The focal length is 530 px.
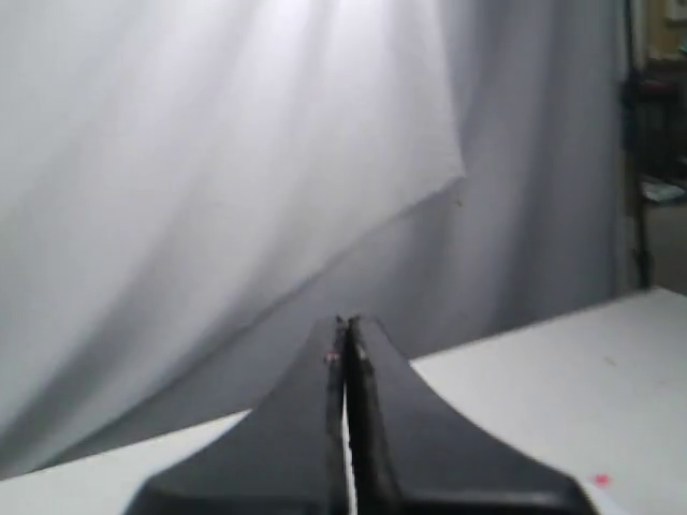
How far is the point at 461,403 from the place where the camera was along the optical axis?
687 mm

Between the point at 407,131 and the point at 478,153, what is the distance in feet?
0.610

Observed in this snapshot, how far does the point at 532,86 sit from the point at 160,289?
32.75 inches

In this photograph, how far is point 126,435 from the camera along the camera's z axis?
0.932 meters

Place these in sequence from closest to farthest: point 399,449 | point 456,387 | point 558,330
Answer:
point 399,449, point 456,387, point 558,330

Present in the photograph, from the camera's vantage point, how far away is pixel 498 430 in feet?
2.052

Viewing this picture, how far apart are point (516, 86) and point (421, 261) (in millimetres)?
411

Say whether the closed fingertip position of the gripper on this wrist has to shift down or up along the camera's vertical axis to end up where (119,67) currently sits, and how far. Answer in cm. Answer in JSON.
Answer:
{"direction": "up", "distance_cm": 26.6}

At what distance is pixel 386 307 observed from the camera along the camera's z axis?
3.701ft

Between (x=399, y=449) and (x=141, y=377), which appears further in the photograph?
(x=141, y=377)

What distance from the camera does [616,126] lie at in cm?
118.3

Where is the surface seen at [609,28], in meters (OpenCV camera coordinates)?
(0.559, -0.429, 1.118)

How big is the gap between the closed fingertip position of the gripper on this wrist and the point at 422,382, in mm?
37

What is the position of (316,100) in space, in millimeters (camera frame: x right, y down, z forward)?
(-44, -228, 903)

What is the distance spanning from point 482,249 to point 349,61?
49.8 centimetres

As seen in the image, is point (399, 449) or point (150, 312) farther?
point (150, 312)

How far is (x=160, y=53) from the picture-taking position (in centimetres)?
76.7

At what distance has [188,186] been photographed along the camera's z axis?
0.846m

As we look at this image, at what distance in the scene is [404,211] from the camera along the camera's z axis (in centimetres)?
107.7

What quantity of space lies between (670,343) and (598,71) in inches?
24.70

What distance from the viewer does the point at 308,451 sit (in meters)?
0.064

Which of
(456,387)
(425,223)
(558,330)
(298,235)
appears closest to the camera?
(456,387)

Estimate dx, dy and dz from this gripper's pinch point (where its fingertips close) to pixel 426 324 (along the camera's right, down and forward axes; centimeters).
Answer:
(18.3, 16.7, 103.4)

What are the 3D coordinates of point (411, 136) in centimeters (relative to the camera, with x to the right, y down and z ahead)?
(13.5, -18.7, 101.8)

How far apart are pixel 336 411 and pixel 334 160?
895 mm

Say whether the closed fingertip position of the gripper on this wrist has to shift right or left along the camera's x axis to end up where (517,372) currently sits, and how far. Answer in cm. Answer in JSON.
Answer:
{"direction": "right", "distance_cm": 24.0}

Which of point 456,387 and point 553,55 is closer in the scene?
point 456,387
